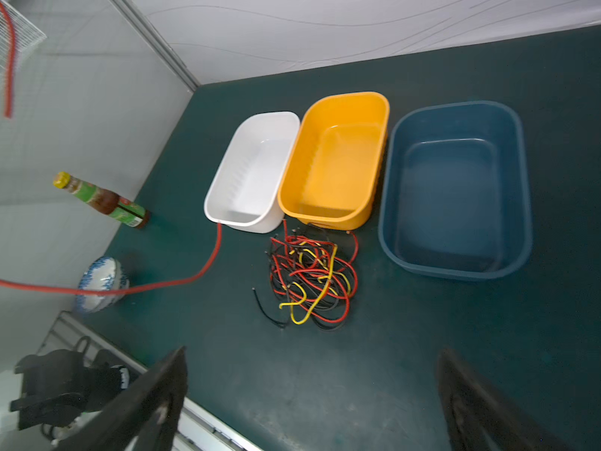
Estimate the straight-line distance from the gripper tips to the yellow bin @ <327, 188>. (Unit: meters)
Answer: 0.402
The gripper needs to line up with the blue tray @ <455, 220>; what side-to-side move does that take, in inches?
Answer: 8.4 right
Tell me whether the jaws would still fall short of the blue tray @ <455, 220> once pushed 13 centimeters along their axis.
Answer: Yes
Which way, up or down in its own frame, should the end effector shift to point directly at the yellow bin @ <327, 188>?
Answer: down
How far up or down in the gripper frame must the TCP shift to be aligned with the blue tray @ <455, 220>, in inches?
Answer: 3.2 down
